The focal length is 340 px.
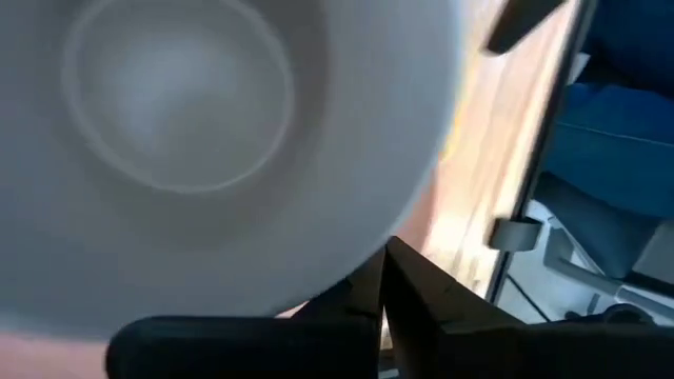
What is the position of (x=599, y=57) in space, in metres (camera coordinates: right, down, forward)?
(0.542, -0.283, 0.703)

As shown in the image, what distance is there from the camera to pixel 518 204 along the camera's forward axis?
0.913 feet

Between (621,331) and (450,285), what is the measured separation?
38 millimetres

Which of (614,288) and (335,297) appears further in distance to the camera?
(614,288)

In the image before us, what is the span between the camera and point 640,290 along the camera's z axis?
0.742 meters

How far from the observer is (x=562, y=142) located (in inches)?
25.89

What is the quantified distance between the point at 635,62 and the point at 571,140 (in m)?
0.203

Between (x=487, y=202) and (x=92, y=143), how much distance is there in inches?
9.76

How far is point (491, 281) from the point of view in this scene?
289 millimetres

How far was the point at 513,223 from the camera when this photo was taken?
27.1 cm

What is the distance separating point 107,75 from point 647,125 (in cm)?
83.8

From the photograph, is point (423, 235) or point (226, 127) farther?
point (423, 235)

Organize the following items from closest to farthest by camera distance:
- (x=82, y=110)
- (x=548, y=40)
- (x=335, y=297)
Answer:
(x=335, y=297), (x=82, y=110), (x=548, y=40)

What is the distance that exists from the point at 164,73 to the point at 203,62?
16 mm

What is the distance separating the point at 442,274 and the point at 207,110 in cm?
11.8

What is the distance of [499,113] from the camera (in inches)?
9.47

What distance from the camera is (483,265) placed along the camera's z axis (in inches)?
11.02

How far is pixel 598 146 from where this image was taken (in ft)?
2.120

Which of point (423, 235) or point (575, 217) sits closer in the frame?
point (423, 235)

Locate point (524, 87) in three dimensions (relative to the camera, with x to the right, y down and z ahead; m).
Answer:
(0.134, -0.076, 0.245)

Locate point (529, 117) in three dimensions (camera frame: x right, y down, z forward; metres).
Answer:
(0.143, -0.057, 0.255)

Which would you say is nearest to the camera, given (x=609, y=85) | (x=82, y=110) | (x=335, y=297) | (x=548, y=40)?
(x=335, y=297)

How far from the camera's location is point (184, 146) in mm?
147
